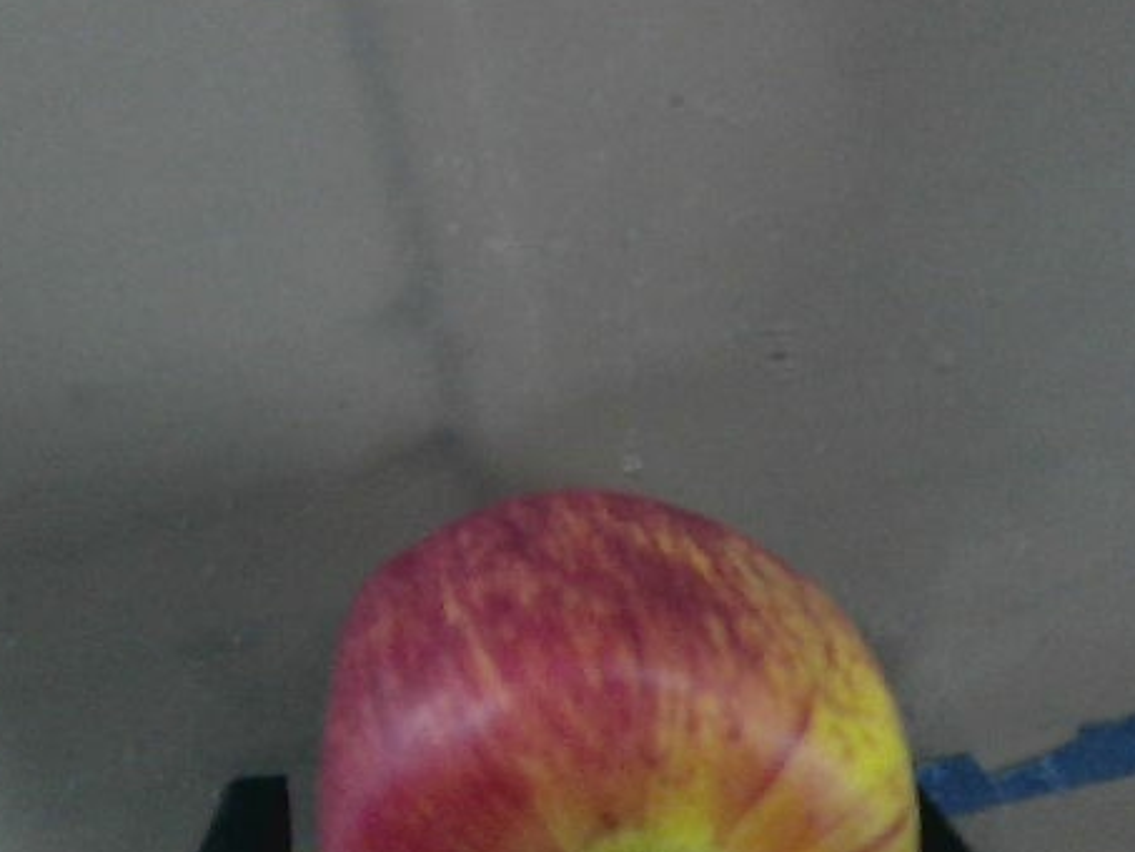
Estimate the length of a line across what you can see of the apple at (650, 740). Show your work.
Real size ≈ 6.2 cm
Opposite edges: (324, 740), (905, 740)
Size in pixels = 905 − 324 = 581 px
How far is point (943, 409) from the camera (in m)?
0.164
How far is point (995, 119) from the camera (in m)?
0.156
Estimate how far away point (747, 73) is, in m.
0.155
